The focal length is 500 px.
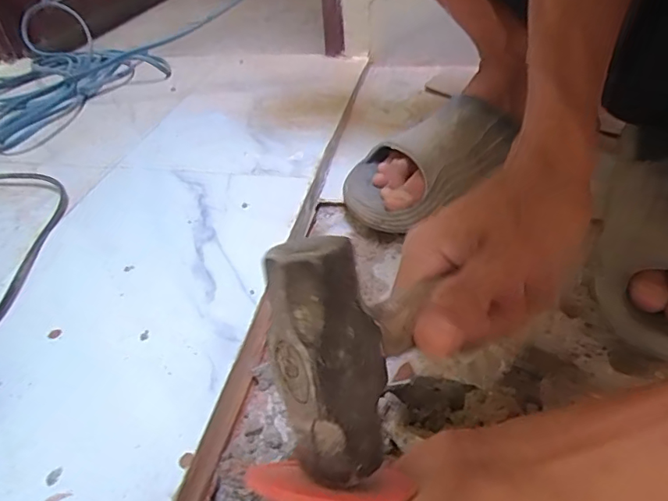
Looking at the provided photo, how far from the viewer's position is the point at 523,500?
0.650 feet

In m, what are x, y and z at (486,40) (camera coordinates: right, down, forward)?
(0.149, -0.206, 0.498)

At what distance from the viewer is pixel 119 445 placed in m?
0.31

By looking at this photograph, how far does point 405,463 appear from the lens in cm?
22.5

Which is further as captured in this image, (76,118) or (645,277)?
(76,118)

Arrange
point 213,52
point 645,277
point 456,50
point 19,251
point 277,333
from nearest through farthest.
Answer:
point 277,333 → point 645,277 → point 19,251 → point 456,50 → point 213,52

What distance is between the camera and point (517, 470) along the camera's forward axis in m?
0.21

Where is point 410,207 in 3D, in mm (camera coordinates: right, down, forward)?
(71, -40, 474)

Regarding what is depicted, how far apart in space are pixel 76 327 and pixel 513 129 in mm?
436

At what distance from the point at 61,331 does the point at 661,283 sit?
1.526 feet

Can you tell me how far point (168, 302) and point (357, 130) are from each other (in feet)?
1.20

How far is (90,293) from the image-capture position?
420 mm

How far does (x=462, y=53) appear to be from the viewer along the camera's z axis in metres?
0.77

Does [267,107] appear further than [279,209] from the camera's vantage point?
Yes

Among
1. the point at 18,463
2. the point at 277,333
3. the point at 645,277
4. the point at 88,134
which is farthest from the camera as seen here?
the point at 88,134

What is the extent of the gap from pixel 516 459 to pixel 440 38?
0.69 metres

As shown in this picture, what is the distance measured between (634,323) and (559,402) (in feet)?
0.34

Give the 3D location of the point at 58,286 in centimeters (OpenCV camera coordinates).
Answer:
(-24.4, 3.2, 42.5)

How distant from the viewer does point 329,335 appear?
0.640 ft

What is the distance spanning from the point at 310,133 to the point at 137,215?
0.759 feet

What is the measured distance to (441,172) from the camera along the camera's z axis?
477 millimetres

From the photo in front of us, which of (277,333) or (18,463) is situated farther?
(18,463)

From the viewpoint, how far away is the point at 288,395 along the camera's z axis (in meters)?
0.22
